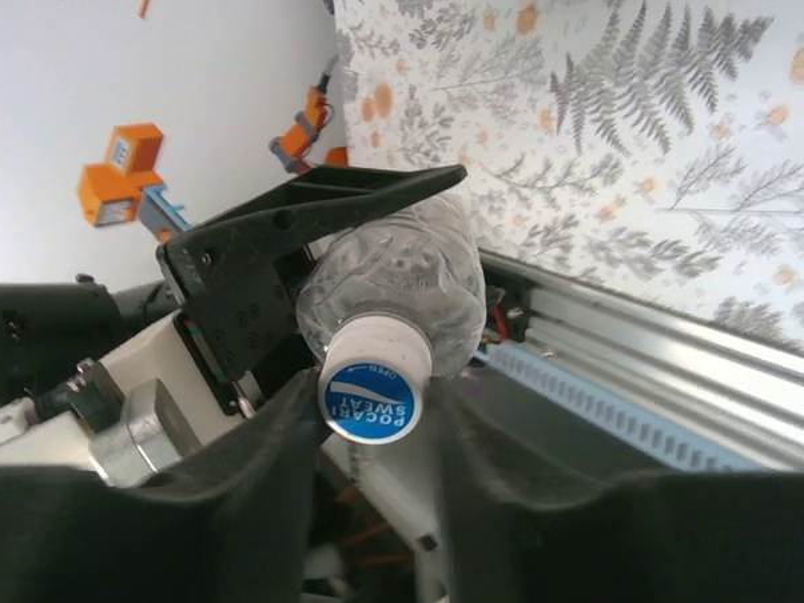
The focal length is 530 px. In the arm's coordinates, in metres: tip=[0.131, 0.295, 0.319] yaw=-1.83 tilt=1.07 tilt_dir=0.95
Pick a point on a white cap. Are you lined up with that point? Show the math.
White cap: pixel (374, 387)
Going straight down, the gripper lands: right of the image
Gap right in the image ≈ 0.010 m (as if seen from straight overhead; perspective puts the point's pixel left of the landing spot)
Gap up in the image ≈ 0.008 m
Image right, in the arm's axes = (cos(yaw), sin(yaw)) = (cos(-1.83), sin(-1.83)) = (-0.256, -0.967)
Image up, in the arm's axes = (-sin(yaw), cos(yaw)) = (0.967, -0.256)
Move = gap right × image right + gap up × image up = 0.010 × (-0.256, -0.967) + 0.008 × (0.967, -0.256) = (0.005, -0.012) m
Goal = tip + move = (0.131, 0.295) + (0.005, -0.012) = (0.136, 0.283) m
Distance to move = √(0.005² + (-0.012)²) = 0.013 m
Lined up (within 0.02 m)? 0.013 < 0.02, so yes
